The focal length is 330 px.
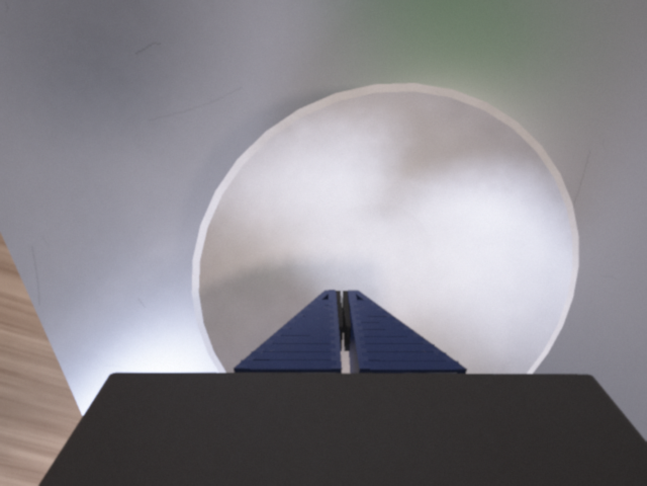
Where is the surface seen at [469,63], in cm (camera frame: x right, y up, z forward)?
(7.5, 9.2, 17.2)

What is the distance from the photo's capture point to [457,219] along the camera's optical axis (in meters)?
0.19

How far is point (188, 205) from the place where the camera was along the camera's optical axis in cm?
18.1

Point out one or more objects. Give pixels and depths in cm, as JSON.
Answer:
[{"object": "bowl", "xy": [392, 228], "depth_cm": 18.8}]

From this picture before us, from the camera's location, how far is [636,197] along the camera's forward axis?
0.650 ft

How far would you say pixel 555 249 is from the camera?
0.16 meters

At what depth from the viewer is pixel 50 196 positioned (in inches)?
6.88

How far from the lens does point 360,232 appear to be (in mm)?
188

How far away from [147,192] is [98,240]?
0.127 ft

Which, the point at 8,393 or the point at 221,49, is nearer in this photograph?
the point at 221,49

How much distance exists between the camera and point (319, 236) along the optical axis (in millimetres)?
187

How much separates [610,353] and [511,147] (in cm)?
18.1

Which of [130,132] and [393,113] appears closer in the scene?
[393,113]

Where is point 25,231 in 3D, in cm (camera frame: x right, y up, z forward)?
(-15.9, 0.6, 17.9)

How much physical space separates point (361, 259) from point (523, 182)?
0.09 meters

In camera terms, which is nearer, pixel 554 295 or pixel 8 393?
pixel 554 295

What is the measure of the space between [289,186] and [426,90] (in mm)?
75

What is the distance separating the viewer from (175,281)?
0.631ft
